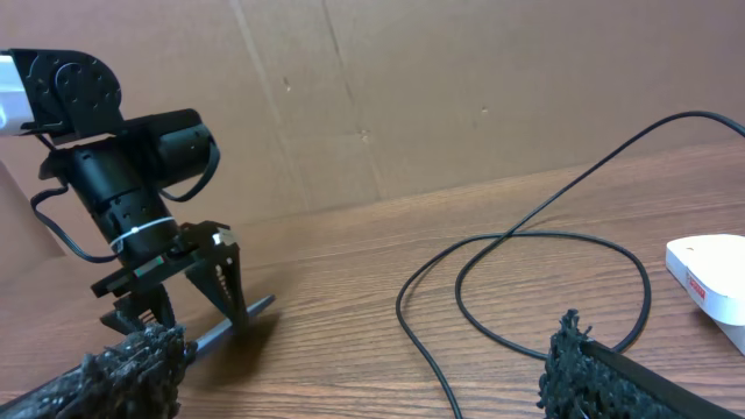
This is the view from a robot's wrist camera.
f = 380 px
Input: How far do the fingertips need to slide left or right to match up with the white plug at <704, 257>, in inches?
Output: Maybe 10.4 in right.
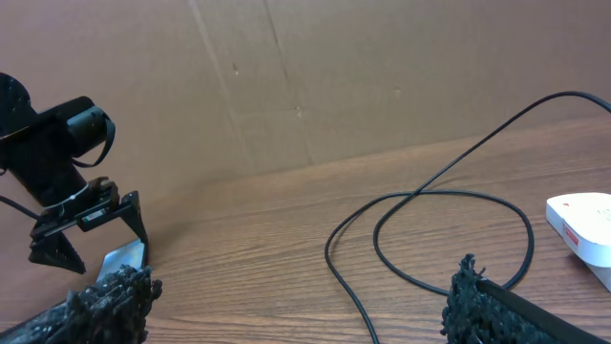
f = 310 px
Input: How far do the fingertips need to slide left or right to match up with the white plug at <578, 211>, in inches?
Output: Maybe 10.4 in right.
